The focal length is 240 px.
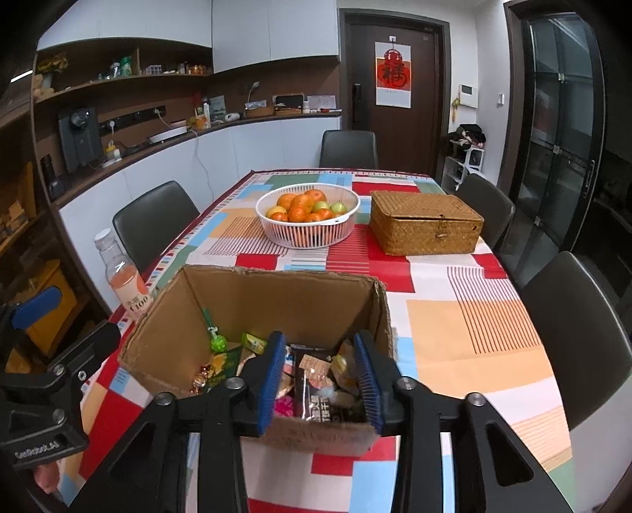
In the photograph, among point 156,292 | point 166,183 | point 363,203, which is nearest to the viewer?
point 156,292

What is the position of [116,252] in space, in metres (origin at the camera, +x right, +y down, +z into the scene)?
(-0.331, -0.031, 0.294)

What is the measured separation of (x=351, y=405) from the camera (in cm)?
22.8

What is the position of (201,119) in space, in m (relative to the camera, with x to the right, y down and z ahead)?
(-0.852, -1.097, 1.346)

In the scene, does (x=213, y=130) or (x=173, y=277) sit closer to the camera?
(x=173, y=277)

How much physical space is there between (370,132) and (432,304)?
1471 mm

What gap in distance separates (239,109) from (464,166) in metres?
2.028

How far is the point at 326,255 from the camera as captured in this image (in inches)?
20.49

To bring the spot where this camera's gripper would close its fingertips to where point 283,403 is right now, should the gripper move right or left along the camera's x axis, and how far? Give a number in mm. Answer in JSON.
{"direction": "left", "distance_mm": 43}

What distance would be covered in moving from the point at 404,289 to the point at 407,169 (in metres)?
2.172

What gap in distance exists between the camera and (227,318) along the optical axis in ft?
0.989

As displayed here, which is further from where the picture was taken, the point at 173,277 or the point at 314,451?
the point at 173,277

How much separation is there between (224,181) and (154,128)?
741 mm

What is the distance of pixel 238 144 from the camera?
1756 mm

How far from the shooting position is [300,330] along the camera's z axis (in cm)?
29.4

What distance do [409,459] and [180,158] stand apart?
5.150ft

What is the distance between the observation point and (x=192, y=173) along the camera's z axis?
4.253 ft

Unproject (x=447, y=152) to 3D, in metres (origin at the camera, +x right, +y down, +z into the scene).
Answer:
(1.174, -1.098, 1.829)

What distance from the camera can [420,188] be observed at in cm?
86.0

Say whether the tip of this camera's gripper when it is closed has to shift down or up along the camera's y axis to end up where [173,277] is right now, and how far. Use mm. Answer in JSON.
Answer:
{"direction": "up", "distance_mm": 30}

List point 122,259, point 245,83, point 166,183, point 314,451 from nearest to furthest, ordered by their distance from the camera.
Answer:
point 314,451, point 122,259, point 166,183, point 245,83

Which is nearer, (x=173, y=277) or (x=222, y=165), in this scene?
(x=173, y=277)

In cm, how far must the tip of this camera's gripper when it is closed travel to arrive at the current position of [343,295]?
12.2

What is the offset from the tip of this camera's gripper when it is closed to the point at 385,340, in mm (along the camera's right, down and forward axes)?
(52, 19, 57)

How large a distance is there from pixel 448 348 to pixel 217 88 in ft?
8.297

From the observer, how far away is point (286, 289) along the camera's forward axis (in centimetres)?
25.4

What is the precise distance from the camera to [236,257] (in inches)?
20.54
